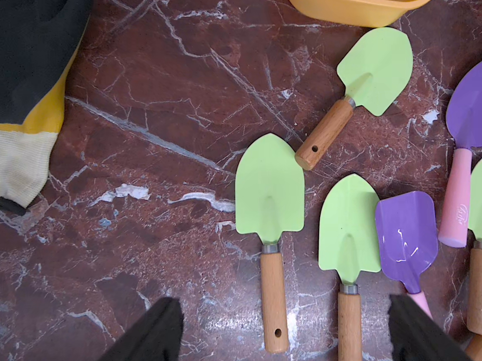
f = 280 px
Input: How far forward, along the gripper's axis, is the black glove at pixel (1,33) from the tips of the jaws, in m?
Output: 0.192m
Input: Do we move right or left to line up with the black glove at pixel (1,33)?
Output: Left
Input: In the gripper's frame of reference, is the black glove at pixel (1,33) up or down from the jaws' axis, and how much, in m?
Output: 0.065m up
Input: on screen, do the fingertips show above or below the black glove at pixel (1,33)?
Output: Below
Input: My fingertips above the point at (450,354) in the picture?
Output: Yes
